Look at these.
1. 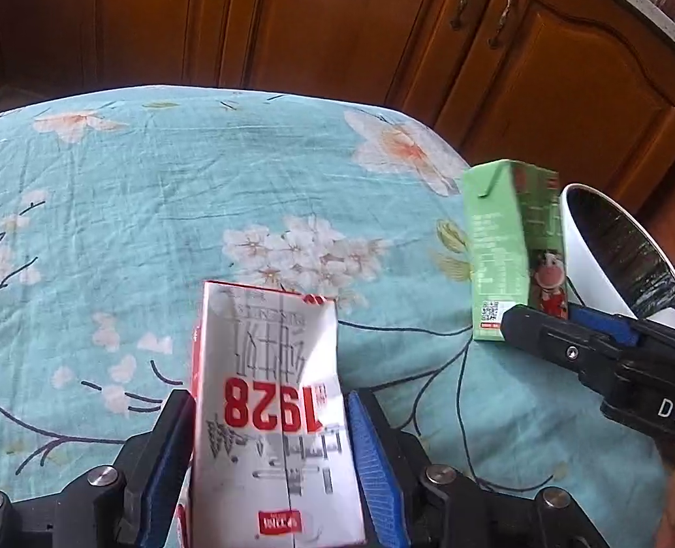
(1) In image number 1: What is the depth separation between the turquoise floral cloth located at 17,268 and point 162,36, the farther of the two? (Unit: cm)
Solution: 61.6 centimeters
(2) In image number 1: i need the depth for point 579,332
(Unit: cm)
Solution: 15.5 centimeters
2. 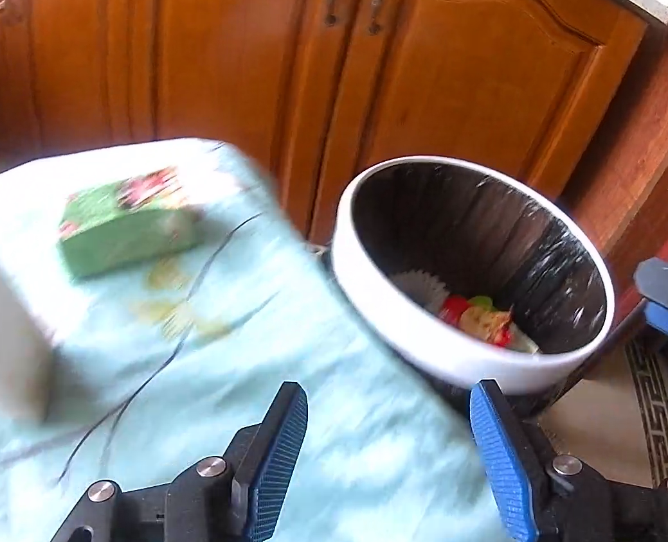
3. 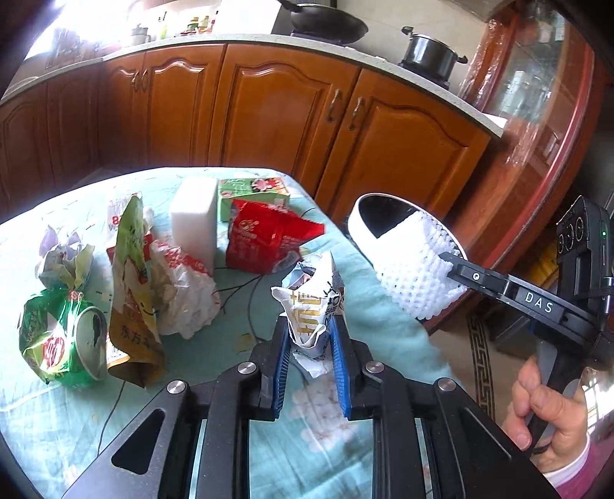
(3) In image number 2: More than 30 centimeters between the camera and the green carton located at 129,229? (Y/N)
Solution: N
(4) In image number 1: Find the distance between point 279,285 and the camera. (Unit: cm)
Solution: 19.5 centimeters
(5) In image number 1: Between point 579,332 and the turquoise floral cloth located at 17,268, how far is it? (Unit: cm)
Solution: 26.1 centimeters
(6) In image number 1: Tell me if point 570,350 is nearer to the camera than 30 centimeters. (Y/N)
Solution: Y
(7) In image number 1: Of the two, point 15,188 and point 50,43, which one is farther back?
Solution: Point 50,43
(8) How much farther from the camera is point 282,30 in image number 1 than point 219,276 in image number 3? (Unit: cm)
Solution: 49.3 centimeters
